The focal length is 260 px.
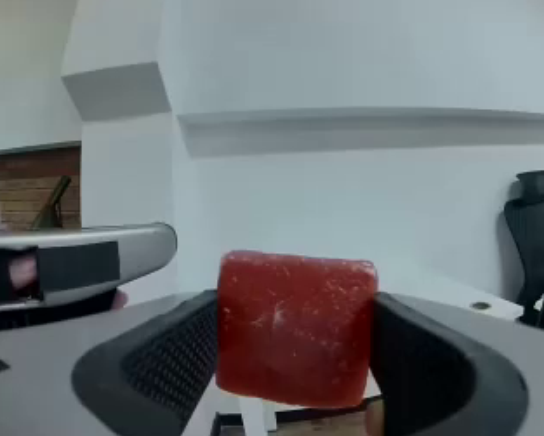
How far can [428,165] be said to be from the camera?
3.608 ft

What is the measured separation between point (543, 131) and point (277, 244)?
5.780 ft

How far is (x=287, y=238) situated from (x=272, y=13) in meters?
0.977

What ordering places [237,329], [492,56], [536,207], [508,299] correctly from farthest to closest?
[508,299]
[536,207]
[492,56]
[237,329]

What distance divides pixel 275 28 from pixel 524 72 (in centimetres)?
137.9

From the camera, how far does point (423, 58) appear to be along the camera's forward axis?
906 mm

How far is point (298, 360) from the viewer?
0.357 feet

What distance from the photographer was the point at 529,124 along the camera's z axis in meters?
1.073

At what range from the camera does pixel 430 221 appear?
3.679 ft

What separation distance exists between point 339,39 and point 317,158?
0.533 metres

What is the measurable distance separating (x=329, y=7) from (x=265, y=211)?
948 mm

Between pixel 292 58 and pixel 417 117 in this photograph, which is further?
pixel 417 117

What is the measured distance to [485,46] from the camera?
892 mm

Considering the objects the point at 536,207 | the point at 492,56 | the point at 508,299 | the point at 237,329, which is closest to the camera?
the point at 237,329

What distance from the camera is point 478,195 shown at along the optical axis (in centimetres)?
111.0

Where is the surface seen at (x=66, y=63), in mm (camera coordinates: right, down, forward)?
(-777, -519, 739)

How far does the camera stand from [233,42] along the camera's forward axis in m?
0.907

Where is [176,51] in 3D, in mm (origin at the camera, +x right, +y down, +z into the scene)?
(-399, -640, 885)

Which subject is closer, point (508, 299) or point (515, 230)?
point (515, 230)

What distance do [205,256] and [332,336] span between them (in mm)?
1083

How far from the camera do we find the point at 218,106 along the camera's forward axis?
36.56 inches

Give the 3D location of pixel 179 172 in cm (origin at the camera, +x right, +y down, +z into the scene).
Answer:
(-35.7, -16.5, 98.6)
